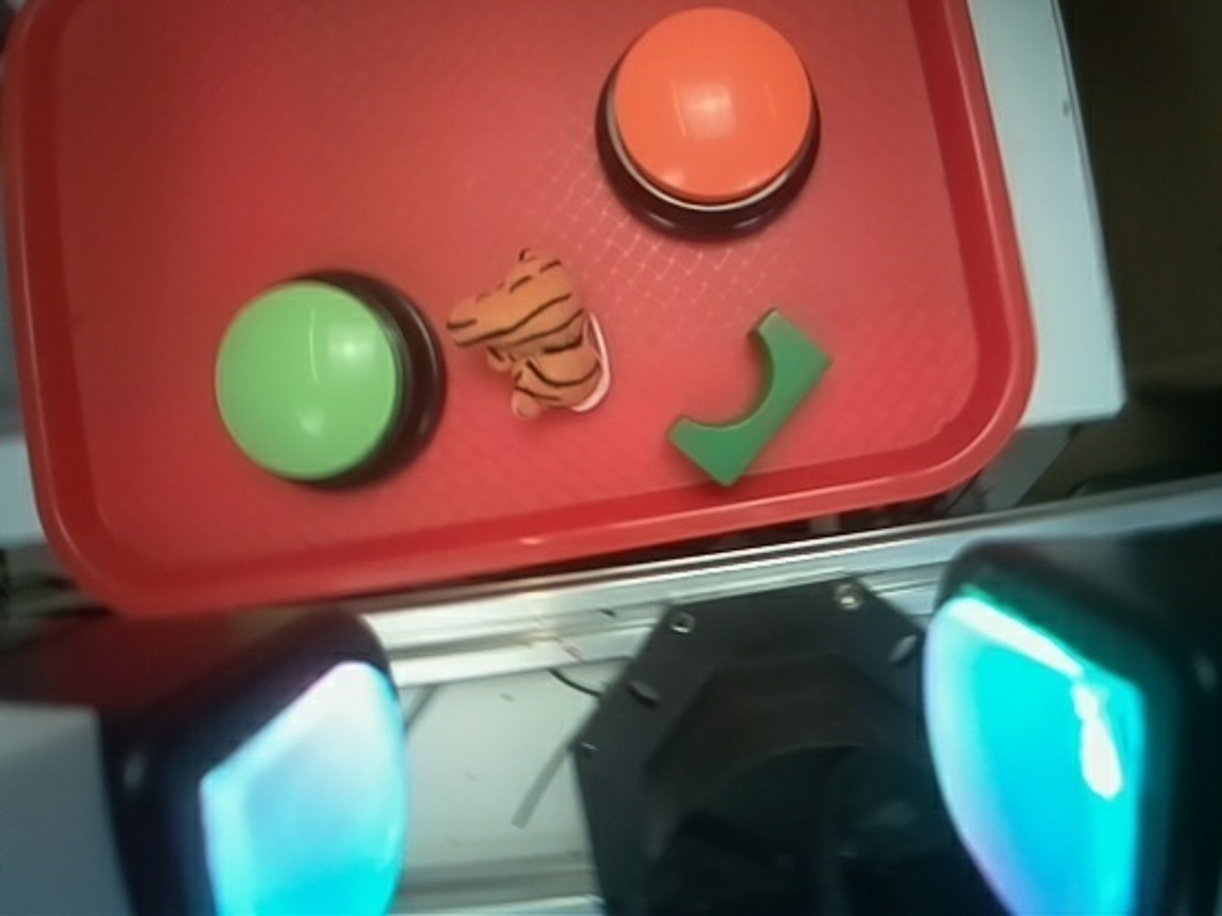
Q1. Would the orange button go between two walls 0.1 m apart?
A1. yes

